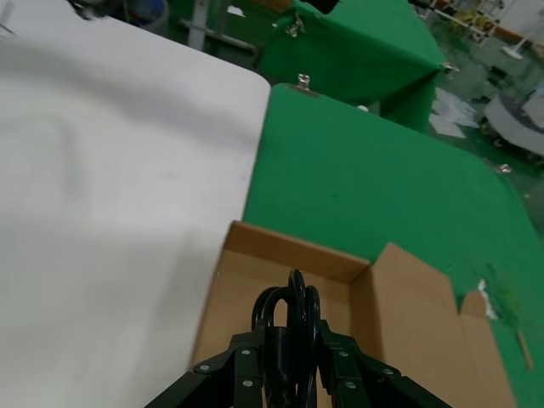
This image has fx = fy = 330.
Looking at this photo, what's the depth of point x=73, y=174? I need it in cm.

40.9 cm.

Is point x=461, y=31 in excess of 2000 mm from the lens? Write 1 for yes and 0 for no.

1

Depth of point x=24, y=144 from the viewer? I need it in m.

0.413 m.

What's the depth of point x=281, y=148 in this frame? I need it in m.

0.577 m.

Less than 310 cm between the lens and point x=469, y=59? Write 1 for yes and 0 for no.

0

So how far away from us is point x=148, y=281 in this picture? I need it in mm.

356 mm.

